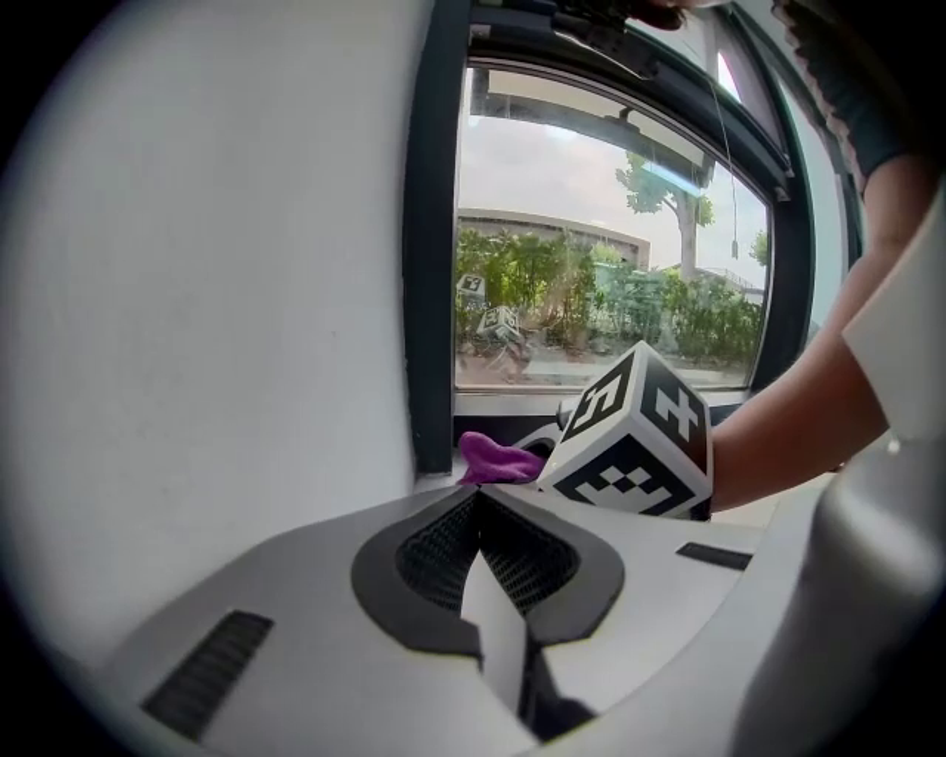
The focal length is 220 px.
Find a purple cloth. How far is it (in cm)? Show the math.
Location: (491, 463)
Edges: (464, 457), (540, 457)
Apparent size = 540 - 464 = 76 px
Real size ≈ 7.3 cm
Depth = focal length × real size / apparent size = 220 × 7.3 / 76 = 21.1 cm
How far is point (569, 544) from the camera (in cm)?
5.3
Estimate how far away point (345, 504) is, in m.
0.09
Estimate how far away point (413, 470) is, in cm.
23.7
